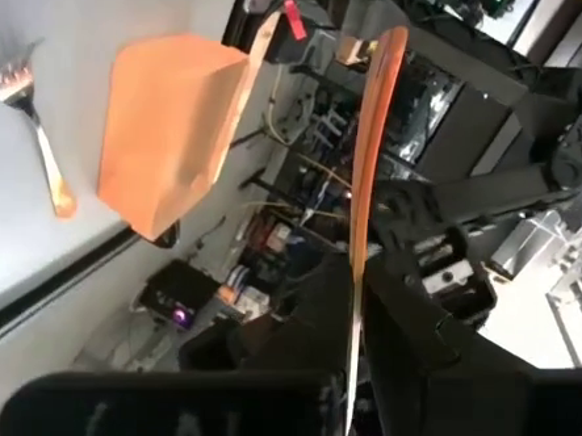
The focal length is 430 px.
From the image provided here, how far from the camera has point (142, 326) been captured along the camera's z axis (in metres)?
3.656

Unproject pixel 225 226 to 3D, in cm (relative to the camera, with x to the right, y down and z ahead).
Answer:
(-69.0, 8.9, 463.2)

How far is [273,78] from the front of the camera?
3581 millimetres

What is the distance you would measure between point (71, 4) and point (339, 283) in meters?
0.286

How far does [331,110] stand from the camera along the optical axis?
13.547 ft

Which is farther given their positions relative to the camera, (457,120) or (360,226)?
(457,120)

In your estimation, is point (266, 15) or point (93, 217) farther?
point (266, 15)

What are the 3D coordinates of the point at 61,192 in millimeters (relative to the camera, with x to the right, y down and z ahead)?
(-194, -22, 375)

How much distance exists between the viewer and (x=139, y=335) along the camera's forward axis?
3622 millimetres

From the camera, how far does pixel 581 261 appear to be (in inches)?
135.92

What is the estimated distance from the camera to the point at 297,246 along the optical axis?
18.300 ft

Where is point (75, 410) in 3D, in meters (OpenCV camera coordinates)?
(-0.017, 0.015, 0.035)

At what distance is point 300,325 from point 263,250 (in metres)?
5.648

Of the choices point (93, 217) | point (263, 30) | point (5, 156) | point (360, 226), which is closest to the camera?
point (360, 226)

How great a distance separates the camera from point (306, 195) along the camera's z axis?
15.754ft

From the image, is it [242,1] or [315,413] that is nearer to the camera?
[315,413]

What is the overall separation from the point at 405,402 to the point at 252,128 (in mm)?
3821

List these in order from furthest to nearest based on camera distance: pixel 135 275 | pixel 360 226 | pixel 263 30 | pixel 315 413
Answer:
pixel 135 275, pixel 263 30, pixel 360 226, pixel 315 413

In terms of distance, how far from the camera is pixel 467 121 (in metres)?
3.920

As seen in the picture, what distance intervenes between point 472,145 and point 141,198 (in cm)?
410.7

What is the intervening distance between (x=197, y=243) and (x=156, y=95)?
12.609ft

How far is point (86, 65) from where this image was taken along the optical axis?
32.3cm

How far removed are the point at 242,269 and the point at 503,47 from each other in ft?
18.072
